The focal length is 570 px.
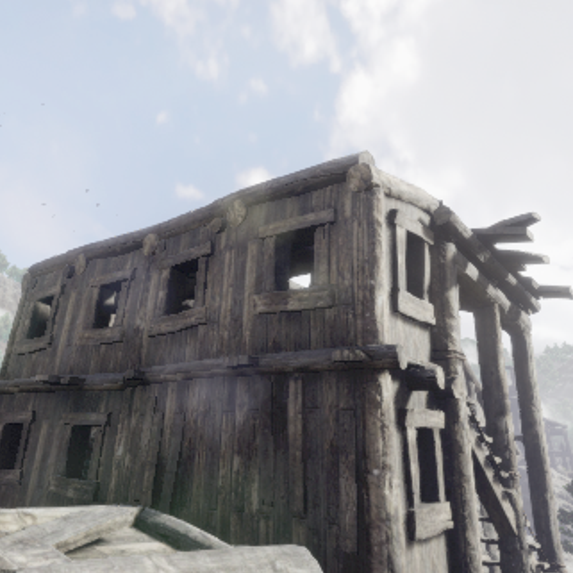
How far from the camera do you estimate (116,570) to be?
3.13m

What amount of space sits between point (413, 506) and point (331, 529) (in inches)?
41.8

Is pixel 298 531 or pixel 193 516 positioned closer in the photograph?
pixel 298 531

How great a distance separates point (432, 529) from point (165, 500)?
3.68m

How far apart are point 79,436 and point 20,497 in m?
1.75

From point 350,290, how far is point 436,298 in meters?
2.13

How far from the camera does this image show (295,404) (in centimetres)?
749

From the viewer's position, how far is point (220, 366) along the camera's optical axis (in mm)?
8395

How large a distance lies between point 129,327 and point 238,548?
22.1ft

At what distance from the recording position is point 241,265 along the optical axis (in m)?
8.97

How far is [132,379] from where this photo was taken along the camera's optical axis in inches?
366

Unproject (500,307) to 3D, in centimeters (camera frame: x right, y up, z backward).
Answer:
(402, -44, -1129)

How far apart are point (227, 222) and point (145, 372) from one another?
2848mm

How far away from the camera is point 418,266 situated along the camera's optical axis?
29.6 ft

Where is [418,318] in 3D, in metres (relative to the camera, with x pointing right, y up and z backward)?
(1.85, -0.49, -8.40)

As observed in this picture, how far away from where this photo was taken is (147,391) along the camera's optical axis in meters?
9.29

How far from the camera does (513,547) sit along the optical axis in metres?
9.73

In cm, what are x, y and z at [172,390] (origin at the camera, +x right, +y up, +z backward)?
(-185, -167, -895)

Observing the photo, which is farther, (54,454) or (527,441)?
(527,441)

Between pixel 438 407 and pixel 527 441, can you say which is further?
pixel 527 441

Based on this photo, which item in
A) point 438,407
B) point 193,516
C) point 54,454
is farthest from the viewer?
point 54,454

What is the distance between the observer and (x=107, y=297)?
11295 mm

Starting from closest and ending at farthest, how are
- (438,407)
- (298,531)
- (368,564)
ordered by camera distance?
(368,564)
(298,531)
(438,407)
